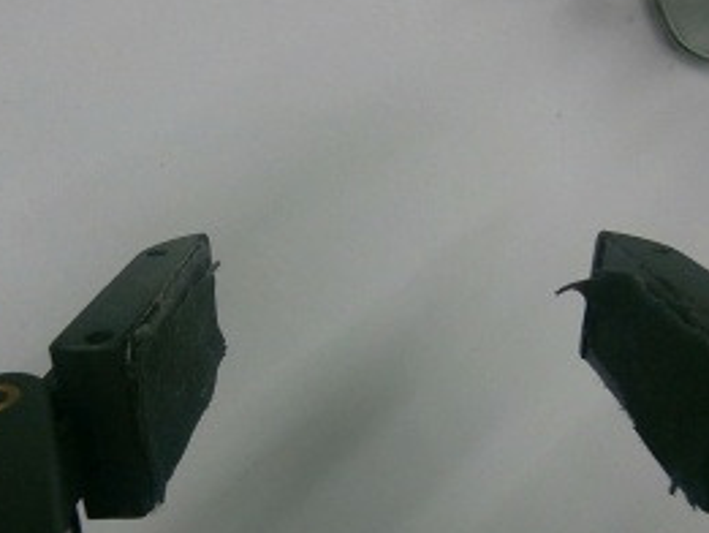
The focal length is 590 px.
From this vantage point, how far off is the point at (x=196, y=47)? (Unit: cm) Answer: 18.7
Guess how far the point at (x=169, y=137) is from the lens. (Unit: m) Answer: 0.175
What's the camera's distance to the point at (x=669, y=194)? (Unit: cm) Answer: 19.1
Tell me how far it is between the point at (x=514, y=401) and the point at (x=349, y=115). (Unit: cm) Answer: 9.9
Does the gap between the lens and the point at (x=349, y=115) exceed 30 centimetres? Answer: nope
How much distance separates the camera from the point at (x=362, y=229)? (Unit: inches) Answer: 6.8
